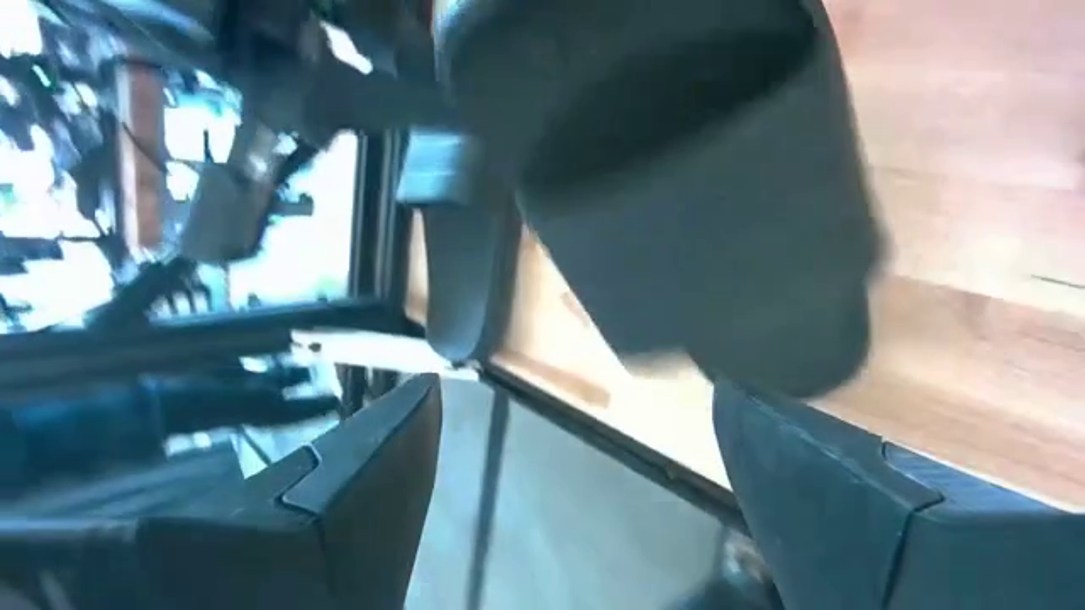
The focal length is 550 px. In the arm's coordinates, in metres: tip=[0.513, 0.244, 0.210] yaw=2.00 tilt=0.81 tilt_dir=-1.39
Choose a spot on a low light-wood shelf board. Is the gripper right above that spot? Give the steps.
Low light-wood shelf board: at (967, 66)
Going straight down, the gripper lands at: (880, 290)
Error right in the picture ≈ 0.021 m
Error up in the picture ≈ 0.094 m
Picture right, in the arm's axes = (cos(yaw), sin(yaw)) = (cos(2.00), sin(2.00)) = (-0.416, 0.909)
Picture up, in the arm's axes = (-sin(yaw), cos(yaw)) = (-0.909, -0.416)
Move = error right × picture right + error up × picture up = 0.021 × (-0.416, 0.909) + 0.094 × (-0.909, -0.416) = (-0.094, -0.020) m
New position = tip + move = (0.513, 0.244) + (-0.094, -0.020) = (0.419, 0.224) m
Length of the move = √((-0.094)² + (-0.020)²) = 0.096 m
Lined up (within 0.02 m)? 0.096 ≥ 0.02, so no
